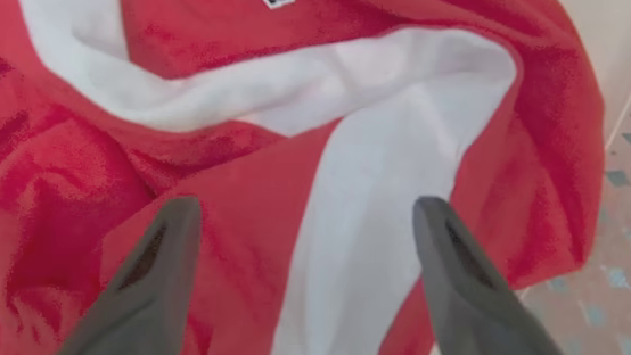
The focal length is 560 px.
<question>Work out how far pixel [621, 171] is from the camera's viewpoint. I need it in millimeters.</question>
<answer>156 mm</answer>
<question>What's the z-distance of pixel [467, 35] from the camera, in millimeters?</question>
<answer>135 mm</answer>
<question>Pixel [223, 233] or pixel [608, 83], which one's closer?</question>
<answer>pixel [223, 233]</answer>
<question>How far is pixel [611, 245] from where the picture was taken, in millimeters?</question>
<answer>152 mm</answer>
